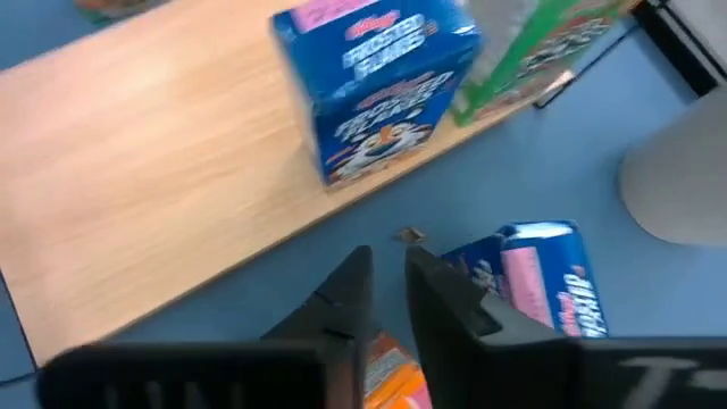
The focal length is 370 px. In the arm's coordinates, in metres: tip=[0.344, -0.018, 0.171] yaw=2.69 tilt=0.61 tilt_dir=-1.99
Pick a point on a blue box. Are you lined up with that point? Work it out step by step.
Blue box: at (539, 274)
Spot straight below the gripper: (380, 285)
Offset right in the picture ≈ 0.062 m
Offset up in the picture ≈ 0.001 m
Picture right, in the arm's axes = (cos(yaw), sin(yaw)) = (cos(2.69), sin(2.69)) = (-0.900, 0.436)
Picture up, in the arm's axes = (-sin(yaw), cos(yaw)) = (-0.436, -0.900)
Move = offset right · picture right + offset up · picture up = 0.062 · (-0.900, 0.436) + 0.001 · (-0.436, -0.900) = (-0.056, 0.026) m
Target = tip + move = (0.344, -0.018) + (-0.056, 0.026) = (0.288, 0.008) m
Length of the move = √((-0.056)² + 0.026²) = 0.062 m
Lined up (within 0.02 m)? 0.062 ≥ 0.02, so no
